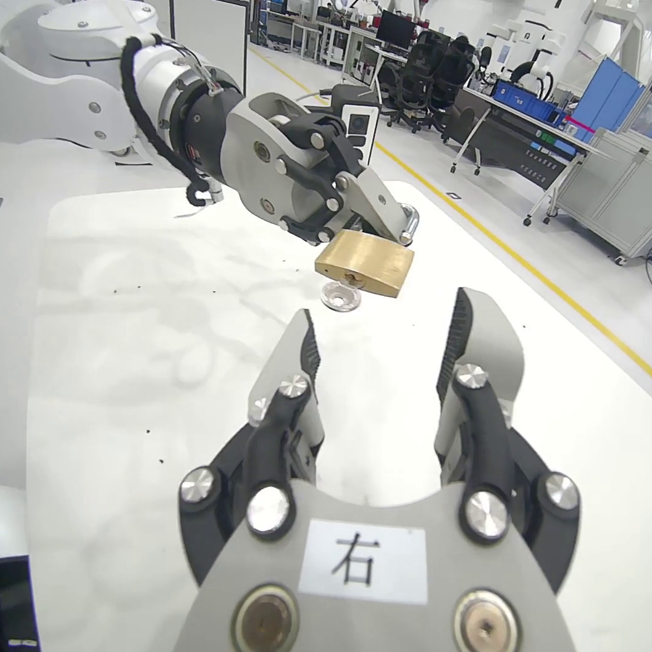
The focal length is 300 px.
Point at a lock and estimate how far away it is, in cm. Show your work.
Location: (373, 263)
Endpoints: (326, 246), (405, 276)
Span in the image = √((405 − 326)² + (276 − 246)²) = 85 px
Actual span ≈ 4.7 cm
Depth = focal length × actual span / span in the image = 300 × 4.7 / 85 = 16.6 cm
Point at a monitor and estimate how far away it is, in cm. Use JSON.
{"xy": [395, 30], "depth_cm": 403.0}
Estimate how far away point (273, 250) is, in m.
0.393
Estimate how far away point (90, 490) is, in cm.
18.3
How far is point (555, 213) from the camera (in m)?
2.990
